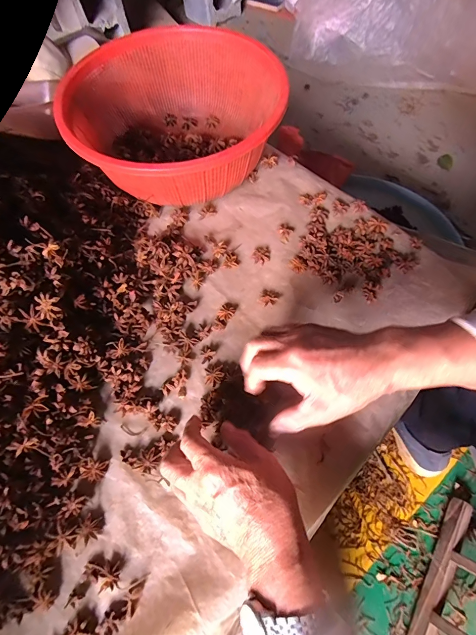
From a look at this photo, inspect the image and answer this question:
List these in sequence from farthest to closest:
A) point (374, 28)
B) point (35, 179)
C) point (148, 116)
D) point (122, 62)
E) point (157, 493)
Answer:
point (374, 28) > point (148, 116) > point (122, 62) > point (35, 179) > point (157, 493)

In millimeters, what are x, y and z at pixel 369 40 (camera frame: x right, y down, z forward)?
(506, -1069, 1347)

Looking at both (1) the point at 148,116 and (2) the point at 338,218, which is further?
(1) the point at 148,116

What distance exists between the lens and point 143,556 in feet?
1.19

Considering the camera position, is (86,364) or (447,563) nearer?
(86,364)

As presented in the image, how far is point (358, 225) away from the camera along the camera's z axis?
531 mm

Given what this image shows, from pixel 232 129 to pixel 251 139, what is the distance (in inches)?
8.64

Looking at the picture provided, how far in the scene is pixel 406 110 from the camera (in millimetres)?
1305

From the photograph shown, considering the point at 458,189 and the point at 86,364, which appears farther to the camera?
the point at 458,189

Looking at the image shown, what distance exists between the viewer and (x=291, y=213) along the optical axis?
55.1 centimetres

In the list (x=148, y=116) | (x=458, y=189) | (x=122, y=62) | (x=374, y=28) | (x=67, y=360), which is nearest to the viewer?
(x=67, y=360)

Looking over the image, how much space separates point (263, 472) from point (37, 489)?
0.861 ft

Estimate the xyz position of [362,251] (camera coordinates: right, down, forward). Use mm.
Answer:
(178, -95, 501)

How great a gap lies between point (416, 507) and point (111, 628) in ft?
2.12

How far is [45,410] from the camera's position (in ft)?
1.33

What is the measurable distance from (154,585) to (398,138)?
1408mm

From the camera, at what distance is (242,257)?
527mm

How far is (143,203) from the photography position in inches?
22.27

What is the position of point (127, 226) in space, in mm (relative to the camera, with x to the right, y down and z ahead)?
(-171, -140, 539)

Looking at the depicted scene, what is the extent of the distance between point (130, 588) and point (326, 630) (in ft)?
0.66

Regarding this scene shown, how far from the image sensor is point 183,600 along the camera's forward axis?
33.3cm

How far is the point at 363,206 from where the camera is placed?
0.55 m

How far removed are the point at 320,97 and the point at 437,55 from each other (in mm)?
420
